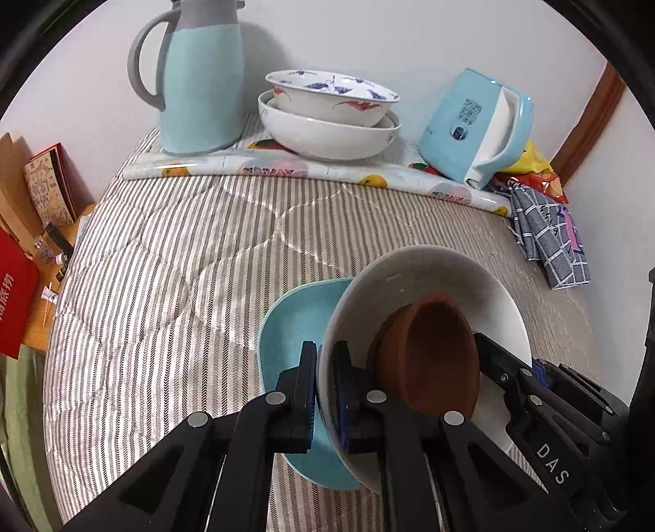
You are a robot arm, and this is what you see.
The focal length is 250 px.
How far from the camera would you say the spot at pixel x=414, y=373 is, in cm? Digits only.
11.9
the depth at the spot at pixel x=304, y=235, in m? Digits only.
0.245
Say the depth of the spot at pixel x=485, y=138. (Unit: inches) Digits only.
10.6
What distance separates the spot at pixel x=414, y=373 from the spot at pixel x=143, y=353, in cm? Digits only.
19.8
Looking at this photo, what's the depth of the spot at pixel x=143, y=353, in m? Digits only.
0.161
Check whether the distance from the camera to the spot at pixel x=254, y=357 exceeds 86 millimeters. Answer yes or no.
yes
